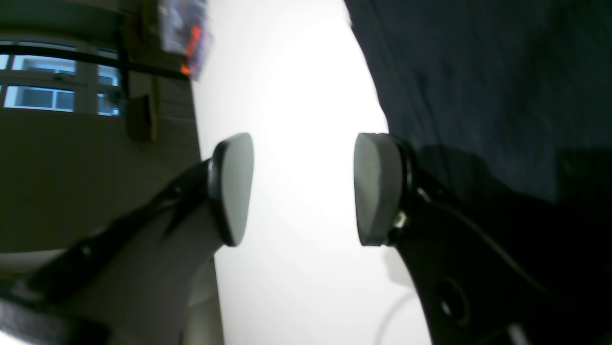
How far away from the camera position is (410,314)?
0.555 feet

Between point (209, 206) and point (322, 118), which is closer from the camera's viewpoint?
point (209, 206)

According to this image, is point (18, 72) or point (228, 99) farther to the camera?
point (18, 72)

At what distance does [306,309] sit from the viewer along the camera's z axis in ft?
0.892

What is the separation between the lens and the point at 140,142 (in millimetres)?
1951

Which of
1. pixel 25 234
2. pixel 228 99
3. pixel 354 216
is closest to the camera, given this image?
pixel 354 216

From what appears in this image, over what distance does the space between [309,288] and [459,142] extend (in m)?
0.202

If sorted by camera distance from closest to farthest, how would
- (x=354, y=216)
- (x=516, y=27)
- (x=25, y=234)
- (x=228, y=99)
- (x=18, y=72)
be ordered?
(x=516, y=27)
(x=354, y=216)
(x=228, y=99)
(x=25, y=234)
(x=18, y=72)

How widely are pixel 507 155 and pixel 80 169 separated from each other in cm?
228.8

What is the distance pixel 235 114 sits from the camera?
417 millimetres

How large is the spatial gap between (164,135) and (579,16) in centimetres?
234.3

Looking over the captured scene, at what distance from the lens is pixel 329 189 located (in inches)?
9.18

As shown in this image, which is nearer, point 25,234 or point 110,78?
point 25,234

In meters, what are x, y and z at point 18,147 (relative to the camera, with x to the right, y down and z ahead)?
(-1.854, -0.173, 1.610)

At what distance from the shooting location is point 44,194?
1590mm

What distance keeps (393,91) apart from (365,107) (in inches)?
1.00

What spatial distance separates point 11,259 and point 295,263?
7.066ft

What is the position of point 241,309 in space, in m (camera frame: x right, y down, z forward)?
(-0.119, 0.230, 0.444)

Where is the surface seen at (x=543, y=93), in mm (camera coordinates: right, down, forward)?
(101, -35, 111)

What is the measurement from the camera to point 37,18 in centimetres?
210.6

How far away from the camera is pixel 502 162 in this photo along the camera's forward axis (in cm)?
12.4

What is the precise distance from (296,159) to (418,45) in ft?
0.512

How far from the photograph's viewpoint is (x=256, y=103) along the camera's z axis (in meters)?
0.352
